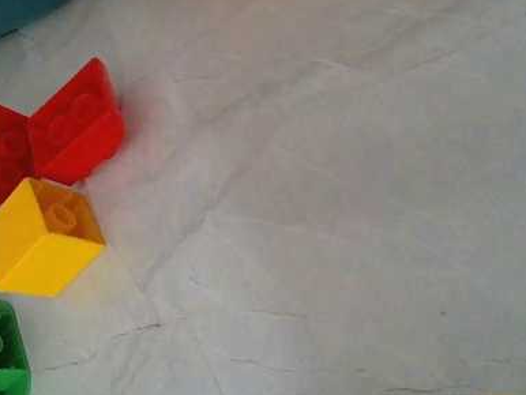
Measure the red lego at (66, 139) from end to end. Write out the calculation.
Physical size ≈ 4.8 cm
Endpoints: (35, 169), (114, 95)
Size in the image = √((114 − 35)² + (169 − 95)²) = 108 px
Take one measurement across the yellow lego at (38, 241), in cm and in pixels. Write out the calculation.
Physical size ≈ 4.2 cm
Endpoints: (2, 205), (74, 276)
Size in the image = √((74 − 2)² + (276 − 205)²) = 101 px
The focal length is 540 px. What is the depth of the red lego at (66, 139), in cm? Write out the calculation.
Depth = focal length × physical size ÷ size in the image = 540 × 4.8 ÷ 108 = 24.0 cm
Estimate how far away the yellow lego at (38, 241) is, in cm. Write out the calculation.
Depth = focal length × physical size ÷ size in the image = 540 × 4.2 ÷ 101 = 22.5 cm
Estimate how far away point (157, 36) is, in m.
0.240
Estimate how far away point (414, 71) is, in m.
0.166
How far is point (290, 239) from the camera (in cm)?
18.0
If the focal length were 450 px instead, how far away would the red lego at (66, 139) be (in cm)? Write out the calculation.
Depth = focal length × physical size ÷ size in the image = 450 × 4.8 ÷ 108 = 20.0 cm
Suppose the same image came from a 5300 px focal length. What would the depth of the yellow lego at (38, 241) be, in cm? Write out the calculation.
Depth = focal length × physical size ÷ size in the image = 5300 × 4.2 ÷ 101 = 220.4 cm
